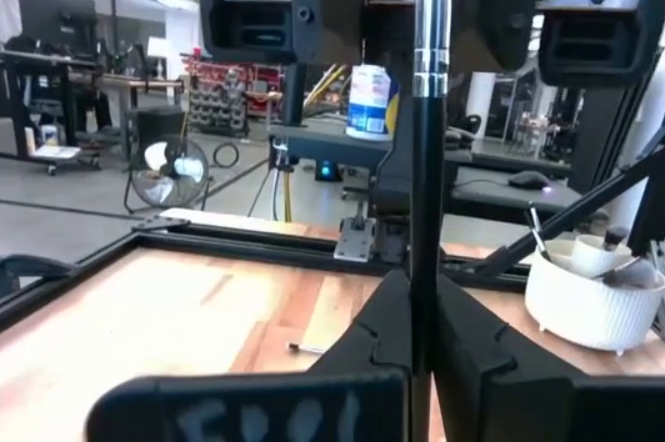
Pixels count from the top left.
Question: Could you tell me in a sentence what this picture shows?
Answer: A black gripper is held over a wooden work table with a white ribbed bowl of thin tools on the right, and a workshop with a fan, desks and a rack of weights is behind it.

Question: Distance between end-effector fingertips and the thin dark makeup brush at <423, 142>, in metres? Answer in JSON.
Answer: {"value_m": 0.043}

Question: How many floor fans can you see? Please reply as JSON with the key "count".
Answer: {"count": 1}

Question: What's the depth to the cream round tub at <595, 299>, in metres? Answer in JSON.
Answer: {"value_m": 0.434}

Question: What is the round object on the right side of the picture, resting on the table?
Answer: A white ribbed bowl

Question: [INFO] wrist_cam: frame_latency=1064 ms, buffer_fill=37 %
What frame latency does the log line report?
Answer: The log line reports a frame latency of 1064 ms.

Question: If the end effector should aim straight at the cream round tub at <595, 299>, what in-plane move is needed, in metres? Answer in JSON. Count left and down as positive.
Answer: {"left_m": -0.215, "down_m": 0.172}

